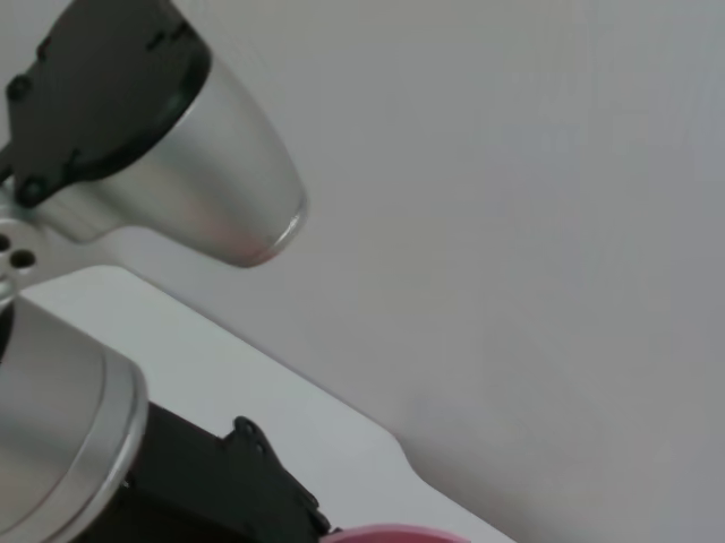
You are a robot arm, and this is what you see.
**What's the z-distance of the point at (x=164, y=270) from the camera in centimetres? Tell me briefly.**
68.4cm or so.

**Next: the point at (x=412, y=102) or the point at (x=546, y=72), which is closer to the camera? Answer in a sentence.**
The point at (x=546, y=72) is the nearer one.

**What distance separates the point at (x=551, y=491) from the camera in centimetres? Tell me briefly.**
Approximately 46.8cm.

